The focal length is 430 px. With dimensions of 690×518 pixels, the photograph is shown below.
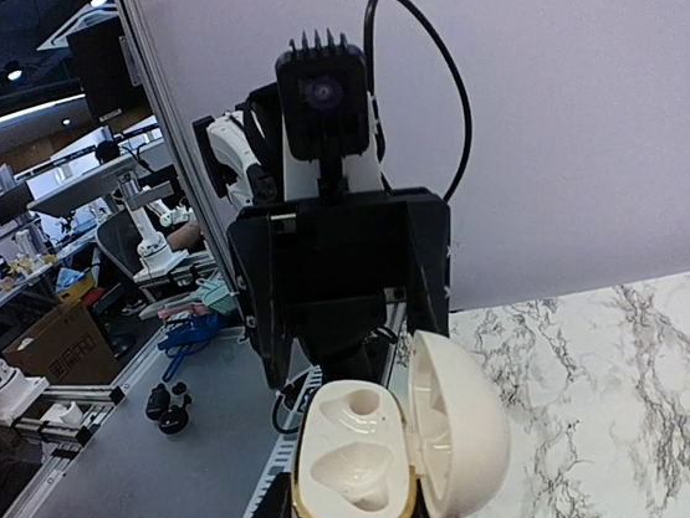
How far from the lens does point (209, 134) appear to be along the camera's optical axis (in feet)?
1.63

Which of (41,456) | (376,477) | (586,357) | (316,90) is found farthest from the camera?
(41,456)

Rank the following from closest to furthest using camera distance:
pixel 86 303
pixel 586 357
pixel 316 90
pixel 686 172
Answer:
pixel 316 90 < pixel 586 357 < pixel 686 172 < pixel 86 303

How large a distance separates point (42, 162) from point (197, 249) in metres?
3.69

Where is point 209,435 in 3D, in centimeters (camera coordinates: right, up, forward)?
(-18.9, -24.4, 54.2)

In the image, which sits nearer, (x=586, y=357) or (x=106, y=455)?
(x=586, y=357)

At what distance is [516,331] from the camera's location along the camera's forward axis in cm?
54.7

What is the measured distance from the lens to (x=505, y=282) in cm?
66.4

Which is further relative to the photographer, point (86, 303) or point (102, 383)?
point (86, 303)

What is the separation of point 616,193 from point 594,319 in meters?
0.20

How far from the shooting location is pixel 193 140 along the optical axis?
0.68 m

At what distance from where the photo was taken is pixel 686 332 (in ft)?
1.36

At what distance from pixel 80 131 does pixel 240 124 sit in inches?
187.16

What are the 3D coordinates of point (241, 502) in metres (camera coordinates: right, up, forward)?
(-0.116, -0.272, 0.418)

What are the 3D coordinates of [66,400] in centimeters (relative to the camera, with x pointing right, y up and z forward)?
(-57.8, -28.9, 72.6)

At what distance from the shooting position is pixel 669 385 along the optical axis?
360mm

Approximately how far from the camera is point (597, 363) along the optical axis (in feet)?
1.44

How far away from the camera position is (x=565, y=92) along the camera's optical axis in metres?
0.52

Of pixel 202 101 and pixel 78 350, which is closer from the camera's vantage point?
pixel 202 101

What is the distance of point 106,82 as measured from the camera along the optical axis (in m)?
0.74

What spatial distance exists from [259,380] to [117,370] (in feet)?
7.77

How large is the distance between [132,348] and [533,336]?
279.3cm

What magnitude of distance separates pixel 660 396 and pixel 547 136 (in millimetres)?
381
